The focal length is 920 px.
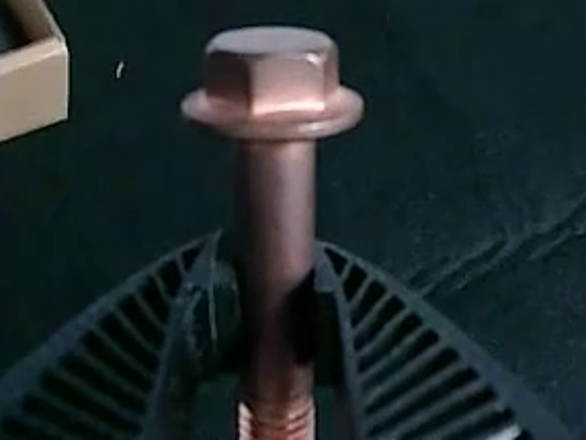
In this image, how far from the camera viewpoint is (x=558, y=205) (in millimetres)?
364

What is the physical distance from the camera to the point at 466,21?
406mm

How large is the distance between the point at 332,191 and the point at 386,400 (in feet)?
0.83

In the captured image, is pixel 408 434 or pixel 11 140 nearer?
pixel 408 434

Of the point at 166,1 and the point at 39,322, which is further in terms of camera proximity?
the point at 166,1

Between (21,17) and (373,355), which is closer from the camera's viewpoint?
(373,355)

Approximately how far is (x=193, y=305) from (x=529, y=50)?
326 millimetres

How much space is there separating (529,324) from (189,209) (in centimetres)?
12.9

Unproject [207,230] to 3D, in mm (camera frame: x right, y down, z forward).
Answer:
(-30, 3, 331)

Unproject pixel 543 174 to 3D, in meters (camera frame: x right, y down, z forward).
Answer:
(0.102, -0.018, 0.370)

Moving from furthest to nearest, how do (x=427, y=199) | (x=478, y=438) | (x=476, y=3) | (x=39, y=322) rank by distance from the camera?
(x=476, y=3), (x=427, y=199), (x=39, y=322), (x=478, y=438)

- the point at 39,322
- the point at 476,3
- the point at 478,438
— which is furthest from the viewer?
the point at 476,3

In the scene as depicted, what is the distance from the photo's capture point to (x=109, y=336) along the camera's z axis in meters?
0.11

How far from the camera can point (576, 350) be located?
0.33 metres

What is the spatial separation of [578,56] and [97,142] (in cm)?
21.6

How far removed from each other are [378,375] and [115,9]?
304mm

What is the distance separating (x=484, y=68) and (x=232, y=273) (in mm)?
297

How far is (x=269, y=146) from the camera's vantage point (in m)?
0.11

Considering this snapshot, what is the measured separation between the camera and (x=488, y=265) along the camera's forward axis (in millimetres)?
345

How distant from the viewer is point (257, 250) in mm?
118

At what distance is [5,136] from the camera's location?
1.089ft

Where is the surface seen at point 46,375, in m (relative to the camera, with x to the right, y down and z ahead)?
(-0.026, 0.016, 0.102)

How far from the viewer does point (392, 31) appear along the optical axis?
39.5 centimetres
